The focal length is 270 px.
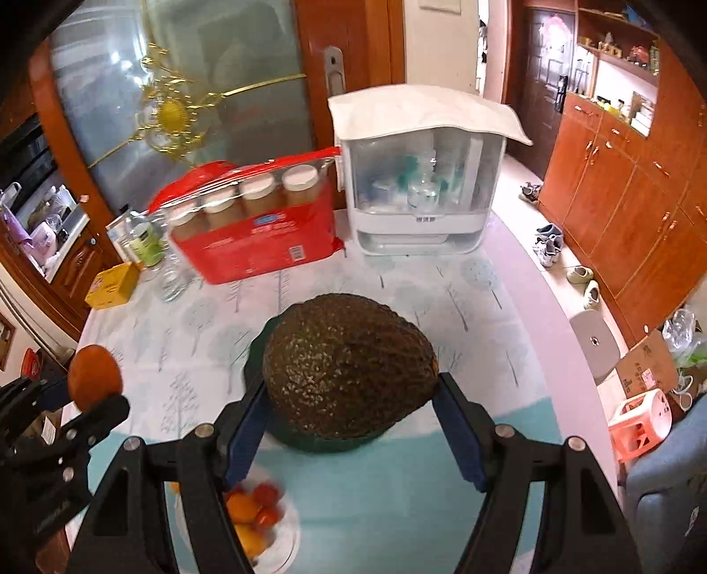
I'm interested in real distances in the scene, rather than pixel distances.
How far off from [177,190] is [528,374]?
62.7 centimetres

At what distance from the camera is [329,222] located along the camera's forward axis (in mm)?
471

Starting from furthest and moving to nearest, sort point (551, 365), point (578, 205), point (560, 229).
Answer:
point (560, 229) → point (578, 205) → point (551, 365)

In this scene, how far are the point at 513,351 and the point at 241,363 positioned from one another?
43.7cm

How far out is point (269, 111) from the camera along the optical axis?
1.503ft

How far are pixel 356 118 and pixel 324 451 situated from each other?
0.432 metres

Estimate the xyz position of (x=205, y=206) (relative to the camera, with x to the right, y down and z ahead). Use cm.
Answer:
(-23.2, -13.0, 36.8)

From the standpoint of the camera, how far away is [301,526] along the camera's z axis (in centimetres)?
24.0

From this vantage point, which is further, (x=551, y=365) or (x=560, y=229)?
(x=560, y=229)

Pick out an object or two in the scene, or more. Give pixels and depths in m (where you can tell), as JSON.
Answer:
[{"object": "dark bumpy avocado", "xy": [350, 367], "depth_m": 0.088}, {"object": "pink stool", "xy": [638, 418]}, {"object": "cardboard box", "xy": [650, 362]}, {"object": "orange", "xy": [94, 372]}]

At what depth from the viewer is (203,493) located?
45 mm

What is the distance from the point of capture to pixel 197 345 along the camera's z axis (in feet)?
1.385

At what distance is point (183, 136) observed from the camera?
17.45 inches

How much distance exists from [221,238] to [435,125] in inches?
14.52

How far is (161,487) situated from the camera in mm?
53

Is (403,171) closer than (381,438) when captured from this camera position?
No

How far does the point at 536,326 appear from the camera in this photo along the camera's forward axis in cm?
39.3

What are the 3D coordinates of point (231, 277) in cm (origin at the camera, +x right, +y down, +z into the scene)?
(-24.0, -2.0, 49.9)
